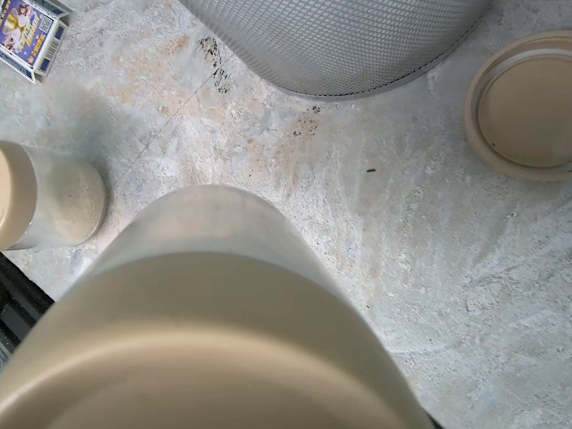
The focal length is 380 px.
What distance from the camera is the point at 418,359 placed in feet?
0.96

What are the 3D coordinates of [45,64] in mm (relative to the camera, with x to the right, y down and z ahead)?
(-270, -159, 372)

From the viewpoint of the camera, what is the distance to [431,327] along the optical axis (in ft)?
0.96

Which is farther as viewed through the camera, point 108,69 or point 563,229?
point 108,69

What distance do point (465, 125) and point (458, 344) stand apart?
0.451 feet

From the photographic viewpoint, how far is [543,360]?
0.28m

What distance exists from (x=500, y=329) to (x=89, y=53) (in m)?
0.42

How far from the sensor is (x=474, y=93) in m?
0.28

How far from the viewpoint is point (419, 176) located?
29.7cm

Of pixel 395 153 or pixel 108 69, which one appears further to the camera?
pixel 108 69

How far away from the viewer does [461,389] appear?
287 millimetres

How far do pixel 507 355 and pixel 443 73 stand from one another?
0.591ft

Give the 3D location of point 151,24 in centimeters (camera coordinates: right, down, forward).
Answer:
(-13.3, -17.6, 34.7)

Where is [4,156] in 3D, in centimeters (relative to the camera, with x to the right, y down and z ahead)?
(-21.1, -4.0, 24.4)

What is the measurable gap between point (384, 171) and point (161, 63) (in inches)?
8.67

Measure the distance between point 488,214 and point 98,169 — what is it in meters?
0.33

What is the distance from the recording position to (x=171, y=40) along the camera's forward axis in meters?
0.34

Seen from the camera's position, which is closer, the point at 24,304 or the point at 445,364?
the point at 445,364

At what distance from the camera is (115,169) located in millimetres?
349

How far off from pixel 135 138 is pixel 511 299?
0.32 m

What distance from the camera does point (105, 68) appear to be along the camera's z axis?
0.36 m
